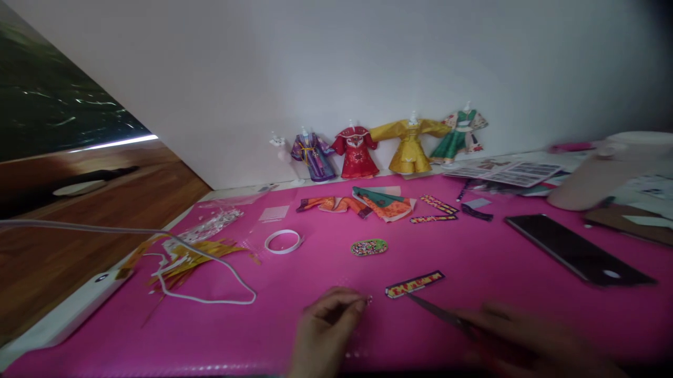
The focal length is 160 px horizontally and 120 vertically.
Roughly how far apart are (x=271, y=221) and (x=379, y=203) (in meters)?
0.323

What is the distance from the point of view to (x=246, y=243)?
41.4 centimetres

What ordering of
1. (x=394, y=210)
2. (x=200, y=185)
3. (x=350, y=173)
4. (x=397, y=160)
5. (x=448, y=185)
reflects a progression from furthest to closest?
(x=200, y=185), (x=350, y=173), (x=397, y=160), (x=448, y=185), (x=394, y=210)

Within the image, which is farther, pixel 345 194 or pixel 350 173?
pixel 350 173

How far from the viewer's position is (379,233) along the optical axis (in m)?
0.380

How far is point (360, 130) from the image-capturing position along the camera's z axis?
520mm

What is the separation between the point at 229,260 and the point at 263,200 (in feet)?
0.898

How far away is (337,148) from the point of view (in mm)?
561

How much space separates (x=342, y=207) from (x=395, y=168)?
270mm

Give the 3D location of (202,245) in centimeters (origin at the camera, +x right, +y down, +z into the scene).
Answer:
(-36.1, 18.6, 42.4)

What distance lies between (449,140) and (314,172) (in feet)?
1.620

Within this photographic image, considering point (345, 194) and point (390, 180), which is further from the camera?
point (390, 180)

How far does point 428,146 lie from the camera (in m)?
0.599

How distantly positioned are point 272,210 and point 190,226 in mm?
269

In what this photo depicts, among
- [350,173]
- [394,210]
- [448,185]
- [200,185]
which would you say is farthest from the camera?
[200,185]

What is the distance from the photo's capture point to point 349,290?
223mm

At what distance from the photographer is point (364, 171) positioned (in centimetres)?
60.7

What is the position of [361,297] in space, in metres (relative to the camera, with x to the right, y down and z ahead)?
(0.024, 0.176, 0.206)

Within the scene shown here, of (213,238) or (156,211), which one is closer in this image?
(213,238)

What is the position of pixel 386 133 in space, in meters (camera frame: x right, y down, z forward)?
(0.142, -0.249, 0.531)

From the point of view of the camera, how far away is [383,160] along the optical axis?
64.4cm

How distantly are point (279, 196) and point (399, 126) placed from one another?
512 mm

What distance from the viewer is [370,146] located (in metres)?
0.581
